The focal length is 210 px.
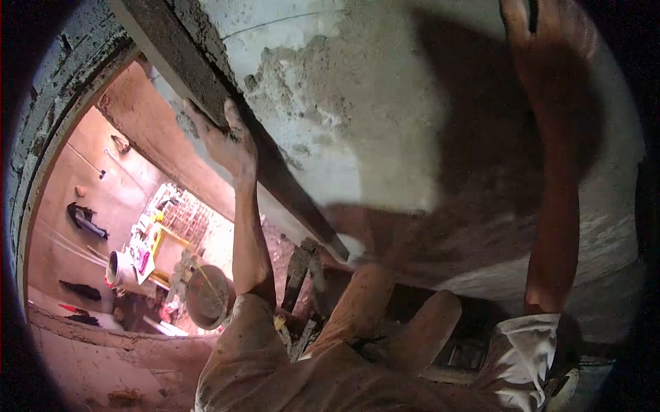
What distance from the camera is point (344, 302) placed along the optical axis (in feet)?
1.97

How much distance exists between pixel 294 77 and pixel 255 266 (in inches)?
11.87

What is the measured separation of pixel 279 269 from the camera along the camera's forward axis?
2410 millimetres

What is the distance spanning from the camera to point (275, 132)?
13.82 inches

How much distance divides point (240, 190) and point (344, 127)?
0.632ft

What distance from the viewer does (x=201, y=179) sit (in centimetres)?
151.5

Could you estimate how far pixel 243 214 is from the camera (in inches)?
12.97

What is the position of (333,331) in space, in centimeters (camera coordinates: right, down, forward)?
(1.2, 34.6, 53.0)

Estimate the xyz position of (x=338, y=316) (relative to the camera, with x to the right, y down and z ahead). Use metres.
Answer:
(0.025, 0.314, 0.566)

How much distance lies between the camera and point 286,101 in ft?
0.94

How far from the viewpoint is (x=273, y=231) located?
2.47 metres

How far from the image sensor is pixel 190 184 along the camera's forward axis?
144.1 cm

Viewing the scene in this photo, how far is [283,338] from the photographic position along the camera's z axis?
0.72 metres

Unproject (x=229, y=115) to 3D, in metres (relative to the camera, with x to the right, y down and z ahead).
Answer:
(-0.155, -0.147, 0.278)
